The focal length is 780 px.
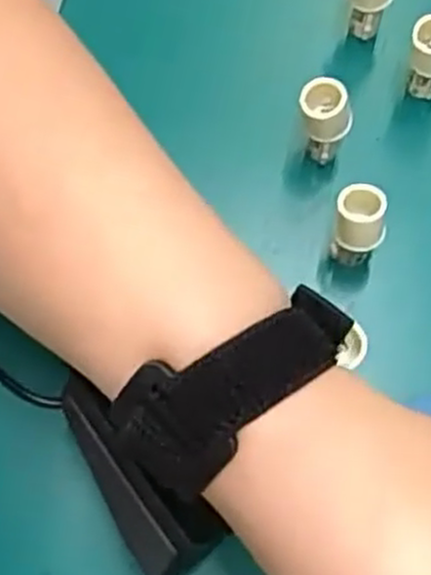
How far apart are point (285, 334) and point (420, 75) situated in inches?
6.85

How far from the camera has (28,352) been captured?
0.31 meters

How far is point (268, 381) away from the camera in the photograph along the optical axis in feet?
0.69

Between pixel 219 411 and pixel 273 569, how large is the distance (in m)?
0.05

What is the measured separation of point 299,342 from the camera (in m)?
0.23

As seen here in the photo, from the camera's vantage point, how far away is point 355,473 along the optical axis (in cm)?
20.8

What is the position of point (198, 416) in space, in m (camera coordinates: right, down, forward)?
(-0.004, 0.034, 0.208)

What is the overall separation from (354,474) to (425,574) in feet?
0.10

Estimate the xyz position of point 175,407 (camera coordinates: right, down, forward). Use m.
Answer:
(-0.011, 0.032, 0.209)

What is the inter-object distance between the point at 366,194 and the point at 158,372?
0.421 ft

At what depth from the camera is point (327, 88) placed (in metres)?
0.31

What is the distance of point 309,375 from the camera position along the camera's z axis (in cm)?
21.8

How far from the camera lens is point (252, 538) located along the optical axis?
0.21 m

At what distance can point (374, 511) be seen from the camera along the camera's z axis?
20.4 cm

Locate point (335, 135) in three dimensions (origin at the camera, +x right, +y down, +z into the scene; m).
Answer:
(0.050, -0.063, 0.322)

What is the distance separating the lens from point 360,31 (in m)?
0.36
